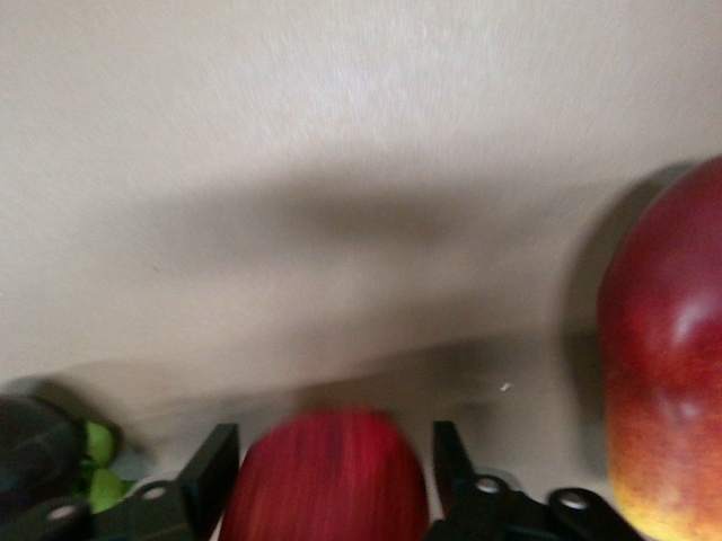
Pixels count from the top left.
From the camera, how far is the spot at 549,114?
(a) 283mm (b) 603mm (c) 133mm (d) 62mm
c
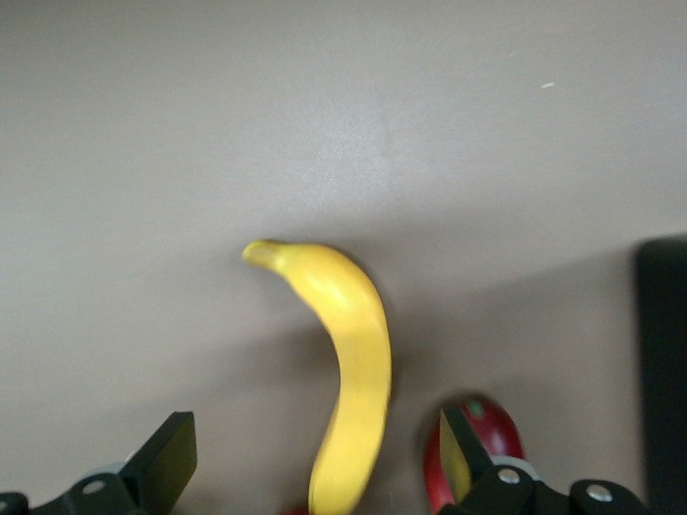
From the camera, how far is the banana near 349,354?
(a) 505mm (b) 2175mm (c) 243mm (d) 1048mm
c
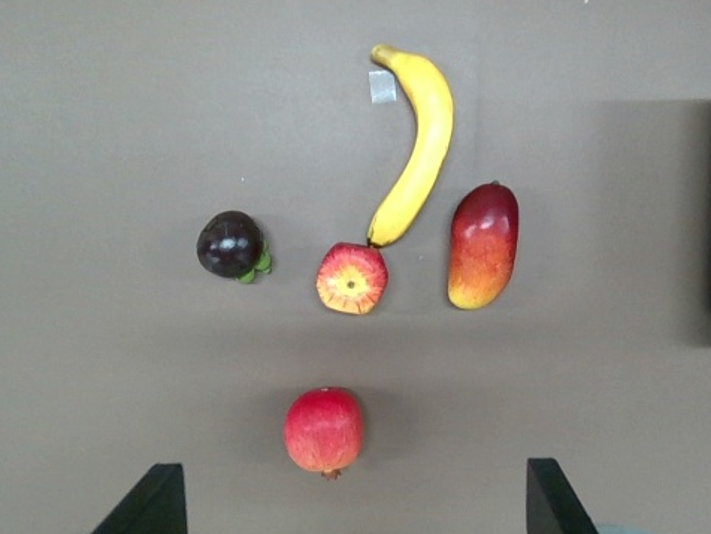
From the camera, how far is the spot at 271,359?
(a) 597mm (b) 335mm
a
